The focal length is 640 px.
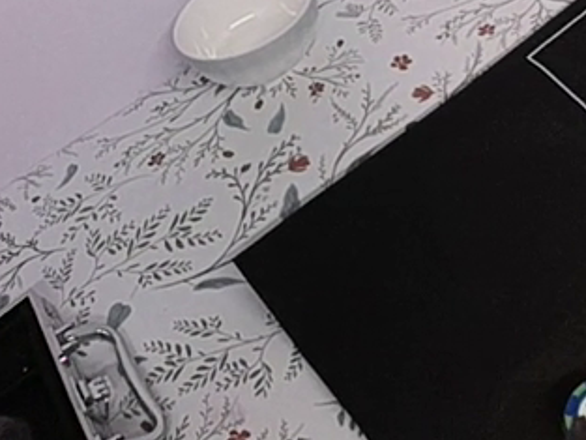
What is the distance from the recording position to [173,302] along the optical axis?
43.3 cm

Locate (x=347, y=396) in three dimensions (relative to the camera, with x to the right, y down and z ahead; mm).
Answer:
(30, 100, 353)

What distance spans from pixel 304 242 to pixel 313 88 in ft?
0.50

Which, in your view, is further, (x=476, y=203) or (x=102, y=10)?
(x=102, y=10)

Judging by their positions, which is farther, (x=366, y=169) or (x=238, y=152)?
(x=238, y=152)

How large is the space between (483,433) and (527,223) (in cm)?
13.0

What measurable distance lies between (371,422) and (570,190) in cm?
18.4

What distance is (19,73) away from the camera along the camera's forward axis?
0.50m

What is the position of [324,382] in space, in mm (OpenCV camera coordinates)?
(18, 94, 362)

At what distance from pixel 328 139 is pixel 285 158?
1.37 inches

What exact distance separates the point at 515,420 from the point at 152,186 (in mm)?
324

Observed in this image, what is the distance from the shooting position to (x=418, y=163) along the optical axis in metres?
0.41

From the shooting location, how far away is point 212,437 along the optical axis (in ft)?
1.21

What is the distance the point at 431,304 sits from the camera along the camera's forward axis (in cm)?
36.5

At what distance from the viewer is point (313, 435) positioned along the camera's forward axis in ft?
1.15

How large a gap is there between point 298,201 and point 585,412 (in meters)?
0.24

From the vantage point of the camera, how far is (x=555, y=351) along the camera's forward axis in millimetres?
327

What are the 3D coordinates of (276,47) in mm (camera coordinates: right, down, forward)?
(-13, -128, 461)

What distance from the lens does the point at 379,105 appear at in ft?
1.54

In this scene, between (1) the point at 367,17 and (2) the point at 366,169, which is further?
(1) the point at 367,17

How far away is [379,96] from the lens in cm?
47.4

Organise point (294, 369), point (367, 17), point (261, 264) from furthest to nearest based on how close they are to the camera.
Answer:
point (367, 17)
point (261, 264)
point (294, 369)

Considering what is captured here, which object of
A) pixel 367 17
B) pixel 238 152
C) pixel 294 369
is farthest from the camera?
pixel 367 17
